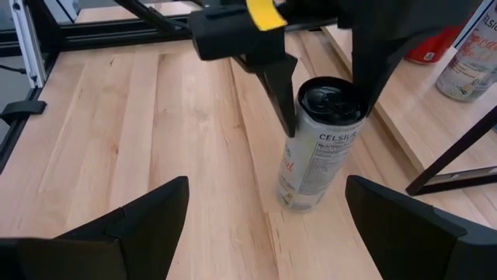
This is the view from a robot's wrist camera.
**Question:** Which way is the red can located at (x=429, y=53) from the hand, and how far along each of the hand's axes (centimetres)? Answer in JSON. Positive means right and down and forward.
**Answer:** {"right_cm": 26.9, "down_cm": -4.8, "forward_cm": 30.8}

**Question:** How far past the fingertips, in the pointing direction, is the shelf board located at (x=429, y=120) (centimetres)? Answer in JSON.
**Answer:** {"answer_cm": 22.4}

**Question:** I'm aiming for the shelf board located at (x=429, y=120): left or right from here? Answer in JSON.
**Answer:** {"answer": "right"}

